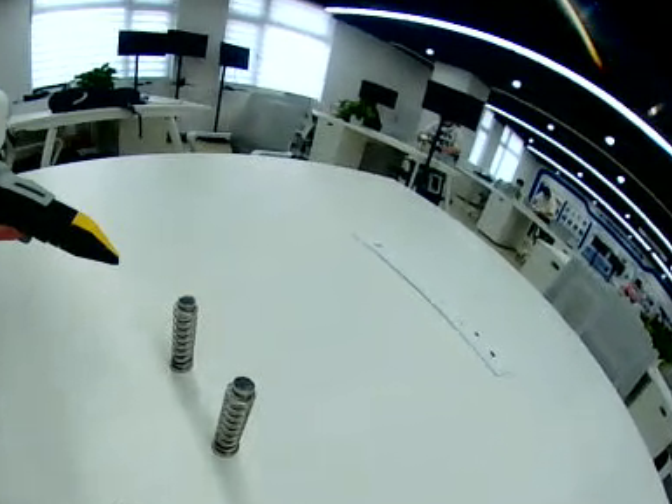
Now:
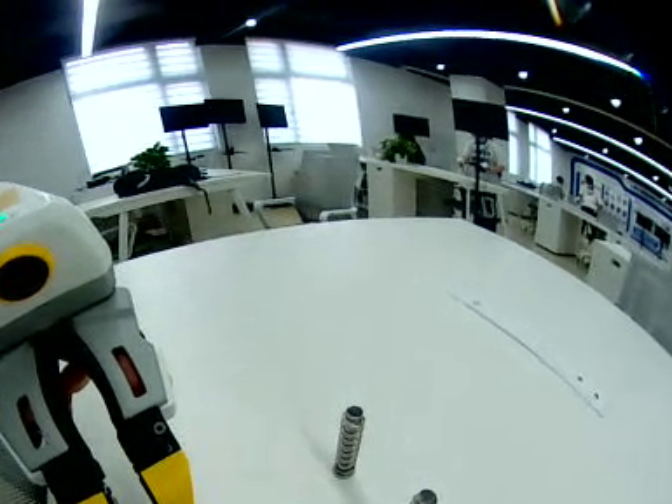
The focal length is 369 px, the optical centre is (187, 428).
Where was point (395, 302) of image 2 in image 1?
[287, 229]
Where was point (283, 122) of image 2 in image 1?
[244, 64]
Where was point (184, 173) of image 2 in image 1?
[123, 96]
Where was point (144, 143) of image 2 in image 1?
[92, 64]
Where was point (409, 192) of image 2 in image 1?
[355, 152]
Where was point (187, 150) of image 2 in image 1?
[136, 76]
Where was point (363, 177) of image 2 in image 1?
[312, 128]
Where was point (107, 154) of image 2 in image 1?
[53, 70]
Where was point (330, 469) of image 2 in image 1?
[166, 362]
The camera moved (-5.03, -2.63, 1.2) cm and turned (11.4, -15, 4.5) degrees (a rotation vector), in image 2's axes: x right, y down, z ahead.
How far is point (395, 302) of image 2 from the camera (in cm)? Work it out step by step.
In image 1: (287, 229)
Lens distortion: too large to triangulate
Depth: about 42.6 cm
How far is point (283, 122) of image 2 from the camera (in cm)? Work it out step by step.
In image 1: (244, 64)
Lens distortion: too large to triangulate
Depth: about 324.1 cm
